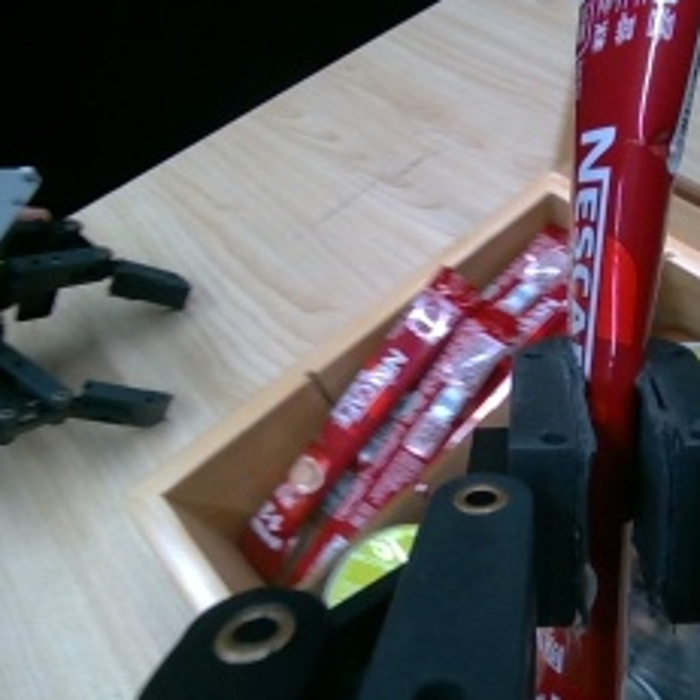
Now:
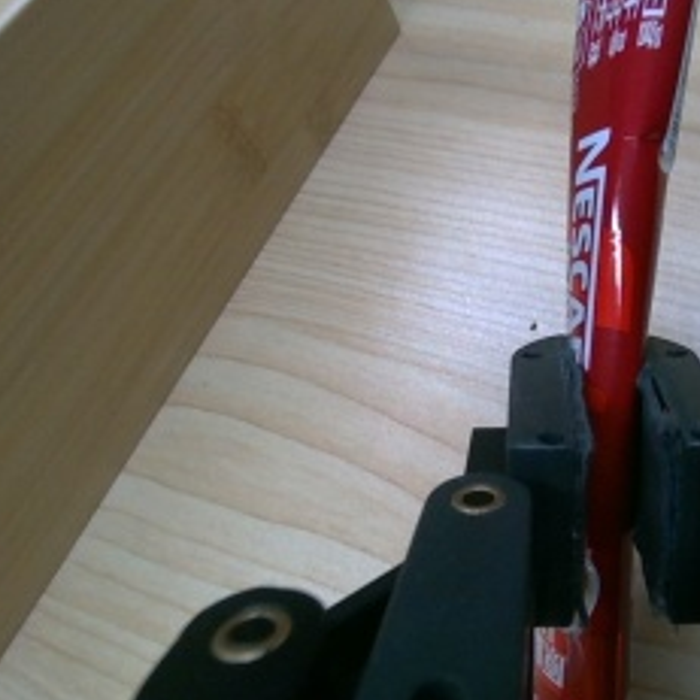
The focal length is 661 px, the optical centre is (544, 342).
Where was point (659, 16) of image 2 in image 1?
moved
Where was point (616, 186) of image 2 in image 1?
moved
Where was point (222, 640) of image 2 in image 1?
on the gripper
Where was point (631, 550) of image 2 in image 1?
on the gripper
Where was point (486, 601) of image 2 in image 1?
on the gripper
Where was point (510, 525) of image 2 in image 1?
on the gripper
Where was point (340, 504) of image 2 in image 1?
out of view
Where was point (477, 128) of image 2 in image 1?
out of view
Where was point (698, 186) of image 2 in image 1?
out of view
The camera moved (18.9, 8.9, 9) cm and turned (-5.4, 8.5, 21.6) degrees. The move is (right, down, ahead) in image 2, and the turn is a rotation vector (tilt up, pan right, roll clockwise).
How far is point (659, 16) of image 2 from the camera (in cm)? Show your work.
Same point in image 1: it moved, so can't triangulate
Depth ≈ 7.8 cm
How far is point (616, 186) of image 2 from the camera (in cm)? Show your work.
Same point in image 1: it moved, so can't triangulate
Depth ≈ 8.3 cm
